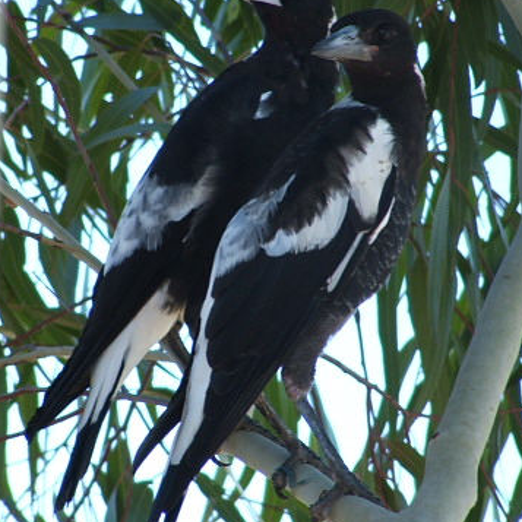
the surface at (318, 70) further from lens than the thin branch at (65, 110)
Yep.
If you stretched a string from the eucalyptus tree branch at (312, 487) straight to the thin branch at (65, 110), how long would it be? Use metres. Round it.
0.3
Give an estimate of the distance between the surface at (357, 149) and the perched bird at (301, 247). Use metres. Round it.
0.1
How far into the scene is the perched bird at (301, 247), counting from the camera? Use metres. Round it.
1.5
Depth to the eucalyptus tree branch at (312, 487), please. Use metres. Round it.
1.3
